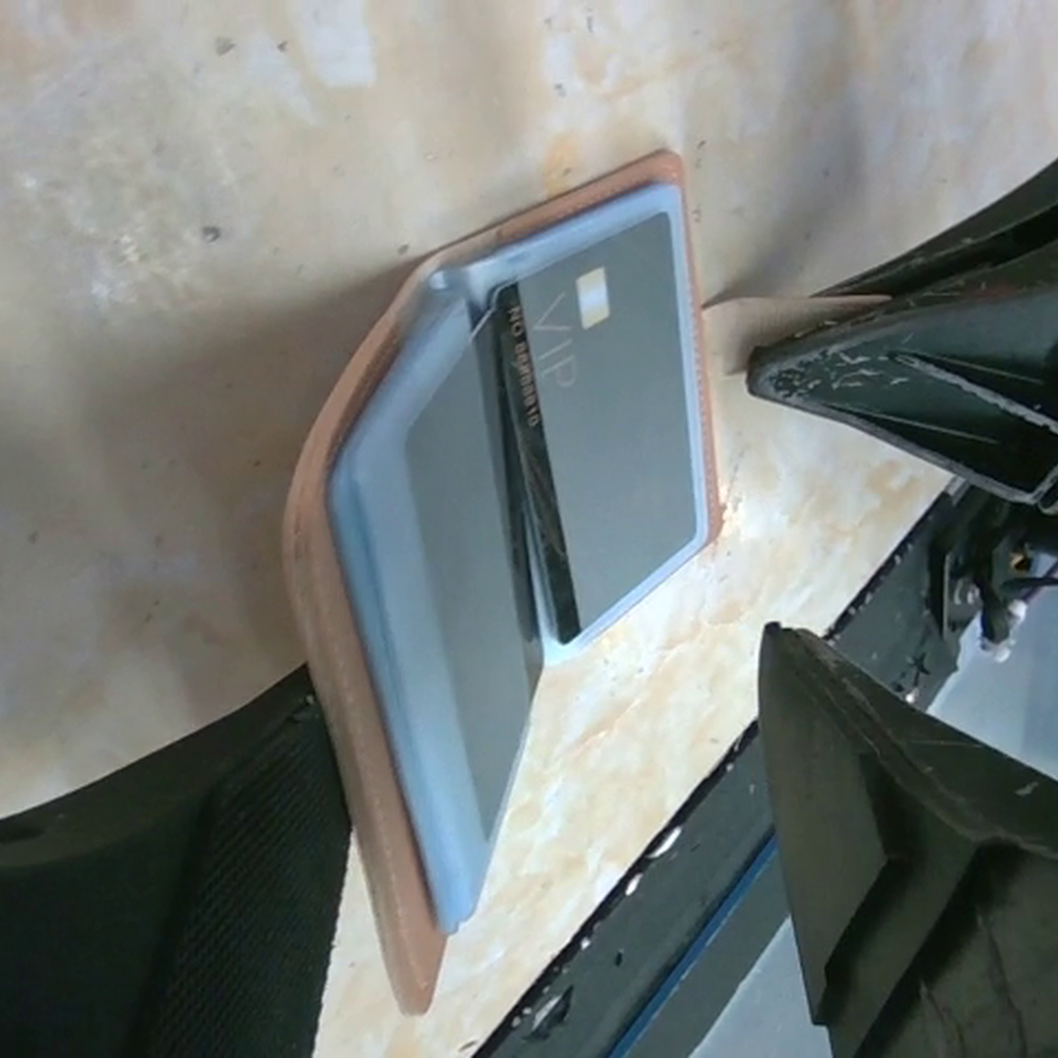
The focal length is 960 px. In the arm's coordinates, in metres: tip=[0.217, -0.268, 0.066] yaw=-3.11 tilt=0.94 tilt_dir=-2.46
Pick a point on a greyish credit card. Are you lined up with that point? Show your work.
Greyish credit card: at (591, 314)
Spot straight below the gripper: (481, 610)
Offset right in the image ≈ 0.051 m
Offset up in the image ≈ 0.043 m
Image right, in the arm's axes = (cos(yaw), sin(yaw)) = (cos(-3.11), sin(-3.11)) = (-1.000, -0.032)
Image up, in the arm's axes = (-sin(yaw), cos(yaw)) = (0.032, -1.000)
Move = offset right × image right + offset up × image up = 0.051 × (-1.000, -0.032) + 0.043 × (0.032, -1.000) = (-0.050, -0.045) m
Target = tip + move = (0.217, -0.268) + (-0.050, -0.045) = (0.167, -0.313) m
Length of the move = √((-0.050)² + (-0.045)²) = 0.067 m
Lined up (within 0.02 m)? 0.067 ≥ 0.02, so no
